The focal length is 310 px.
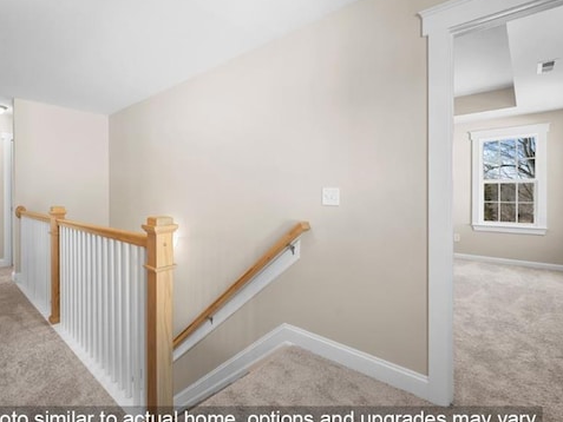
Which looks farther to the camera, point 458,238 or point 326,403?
point 458,238

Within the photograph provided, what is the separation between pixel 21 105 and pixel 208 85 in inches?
104

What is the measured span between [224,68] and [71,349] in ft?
8.50

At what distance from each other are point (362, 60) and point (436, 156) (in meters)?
0.75

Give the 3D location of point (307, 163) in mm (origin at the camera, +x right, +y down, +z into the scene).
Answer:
(171, -346, 2231)

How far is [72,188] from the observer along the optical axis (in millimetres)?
4065

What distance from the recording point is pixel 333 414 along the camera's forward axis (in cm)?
163

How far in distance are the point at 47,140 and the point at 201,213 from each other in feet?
8.61

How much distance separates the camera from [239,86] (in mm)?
2673

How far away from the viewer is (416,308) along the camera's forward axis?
1846 mm

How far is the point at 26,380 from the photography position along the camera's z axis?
1719mm

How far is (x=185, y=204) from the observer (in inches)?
128

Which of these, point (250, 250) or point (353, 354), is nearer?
point (353, 354)

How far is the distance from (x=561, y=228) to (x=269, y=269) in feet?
16.0

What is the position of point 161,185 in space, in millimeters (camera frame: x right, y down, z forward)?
(-1469, -311, 3585)

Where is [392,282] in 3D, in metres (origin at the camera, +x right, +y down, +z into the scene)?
(0.63, 0.41, 1.91)

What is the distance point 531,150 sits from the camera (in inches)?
208

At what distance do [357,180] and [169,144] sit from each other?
2358 millimetres

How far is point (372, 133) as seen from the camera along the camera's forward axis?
1938 millimetres

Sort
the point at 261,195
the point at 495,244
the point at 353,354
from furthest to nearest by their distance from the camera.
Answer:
the point at 495,244 > the point at 261,195 > the point at 353,354

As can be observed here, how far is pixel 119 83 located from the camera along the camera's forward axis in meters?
3.19

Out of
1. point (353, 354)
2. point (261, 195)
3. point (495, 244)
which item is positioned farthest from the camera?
point (495, 244)

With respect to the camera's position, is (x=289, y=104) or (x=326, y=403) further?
(x=289, y=104)
